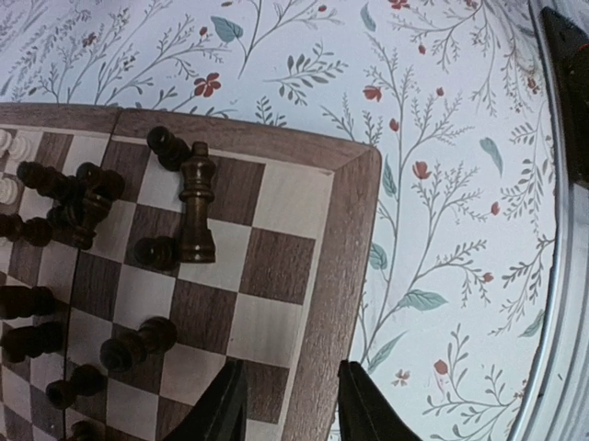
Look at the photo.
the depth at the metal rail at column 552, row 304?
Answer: roughly 160 millimeters
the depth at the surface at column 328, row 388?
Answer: roughly 130 millimeters
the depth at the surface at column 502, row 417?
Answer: roughly 147 millimeters
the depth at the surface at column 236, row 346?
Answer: roughly 133 millimeters
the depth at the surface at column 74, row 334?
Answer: roughly 130 millimeters
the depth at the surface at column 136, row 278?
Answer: roughly 137 millimeters
